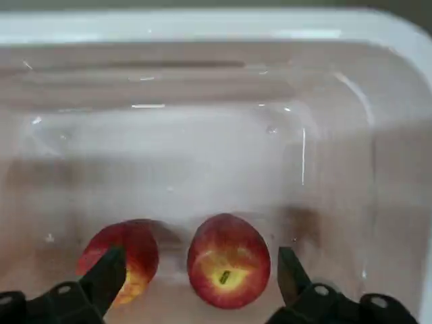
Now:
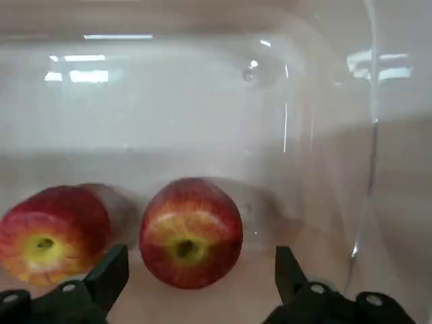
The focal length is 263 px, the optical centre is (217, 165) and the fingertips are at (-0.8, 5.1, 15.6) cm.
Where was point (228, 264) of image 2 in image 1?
[260, 288]
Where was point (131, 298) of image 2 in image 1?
[180, 315]
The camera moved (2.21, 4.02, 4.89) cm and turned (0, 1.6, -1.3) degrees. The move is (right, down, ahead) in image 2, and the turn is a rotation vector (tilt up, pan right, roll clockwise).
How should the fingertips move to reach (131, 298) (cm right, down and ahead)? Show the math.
Same point in image 1: (180, 315)
Lens distortion: small
Without the rotation = (180, 315) rotated by (0, -1.6, 1.3) degrees = (169, 315)
Shift in x = 169 - 131 = 38 px
Pixels from centre = 169 - 217 = -48 px
Depth = (focal length * move right - pixels from centre * move ahead) / shift = (263 * 2.21 - (-48) * 4.89) / 38 = (581.23 - (-234.72)) / 38 = 815.95 / 38 = 21.5 cm
Right of the camera = (x - centre x) * depth / focal length = (131 - 217) * 21.5 / 263 = -7.0 cm
Down from the camera = (y - centre y) * depth / focal length = (298 - 165) * 21.5 / 263 = 10.9 cm
From the fingertips = (right, down, depth) - fingertips = (-7.0, 10.9, 21.5) - (-0.8, 5.1, 15.6) = (-6.2, 5.8, 5.9) cm
Between the fingers? no
